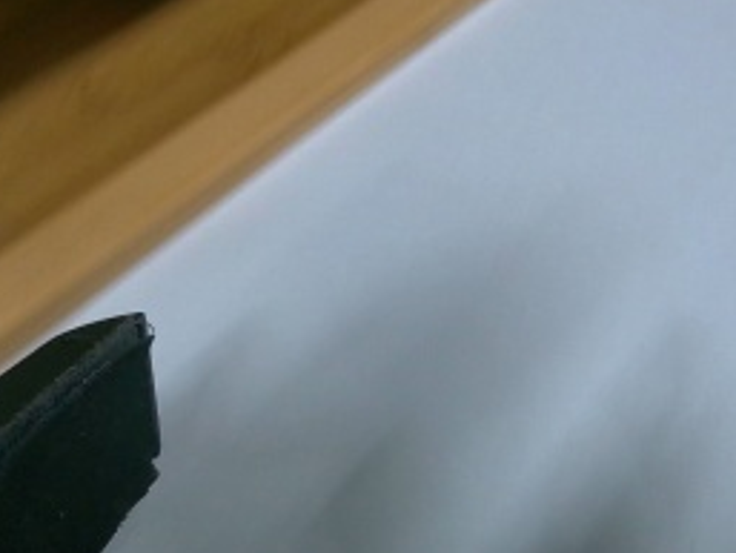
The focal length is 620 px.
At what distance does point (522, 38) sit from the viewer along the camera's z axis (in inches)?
7.72

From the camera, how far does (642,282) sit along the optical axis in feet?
0.490

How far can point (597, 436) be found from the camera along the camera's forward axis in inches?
5.18

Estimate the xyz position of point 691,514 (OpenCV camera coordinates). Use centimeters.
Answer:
(6.7, 4.9, 12.2)

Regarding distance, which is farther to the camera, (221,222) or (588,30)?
(588,30)

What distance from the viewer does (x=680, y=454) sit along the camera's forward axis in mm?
128

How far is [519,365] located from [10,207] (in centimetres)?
13.8

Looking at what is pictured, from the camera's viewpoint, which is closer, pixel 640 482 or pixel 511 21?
pixel 640 482

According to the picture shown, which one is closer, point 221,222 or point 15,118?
point 221,222

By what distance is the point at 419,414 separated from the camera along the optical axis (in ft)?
0.450

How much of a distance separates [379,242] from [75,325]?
0.253 ft

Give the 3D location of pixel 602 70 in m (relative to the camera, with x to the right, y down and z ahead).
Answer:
(0.072, -0.063, 0.187)

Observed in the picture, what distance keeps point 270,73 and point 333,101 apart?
0.069 feet

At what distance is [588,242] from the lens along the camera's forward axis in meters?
0.157

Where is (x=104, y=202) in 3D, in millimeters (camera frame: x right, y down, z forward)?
(-67, -19, 164)

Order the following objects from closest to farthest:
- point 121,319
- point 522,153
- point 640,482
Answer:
point 121,319
point 640,482
point 522,153

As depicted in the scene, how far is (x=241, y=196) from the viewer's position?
0.171m

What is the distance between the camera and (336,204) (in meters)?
0.168

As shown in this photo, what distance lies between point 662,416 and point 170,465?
108mm

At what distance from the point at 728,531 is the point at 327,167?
12.9 cm

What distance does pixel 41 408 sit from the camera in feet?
0.216

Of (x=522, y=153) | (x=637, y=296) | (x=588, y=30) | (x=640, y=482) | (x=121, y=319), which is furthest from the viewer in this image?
(x=588, y=30)

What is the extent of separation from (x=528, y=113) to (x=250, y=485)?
0.126 metres
